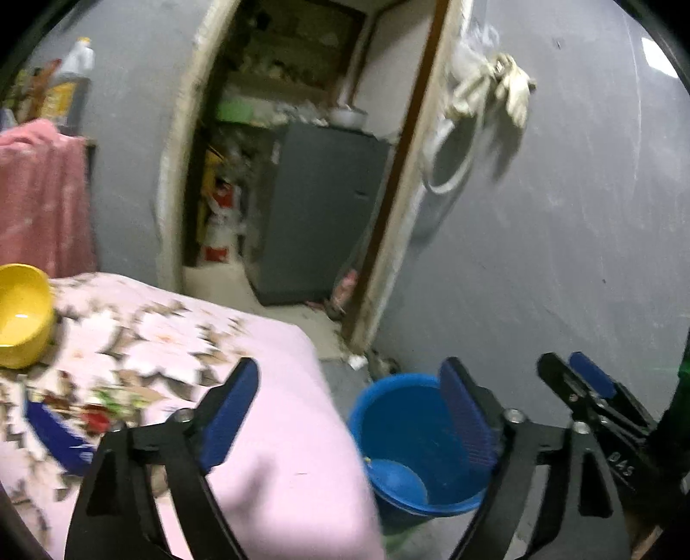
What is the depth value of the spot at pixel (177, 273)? I'd estimate 25.5 inches.
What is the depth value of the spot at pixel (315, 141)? I'd estimate 36.4 inches.
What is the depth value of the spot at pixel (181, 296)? I'd estimate 12.7 inches.
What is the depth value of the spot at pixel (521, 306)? I'd estimate 23.4 inches.
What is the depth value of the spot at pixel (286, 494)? I'd estimate 6.5 inches.
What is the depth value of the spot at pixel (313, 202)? I'd estimate 41.9 inches.
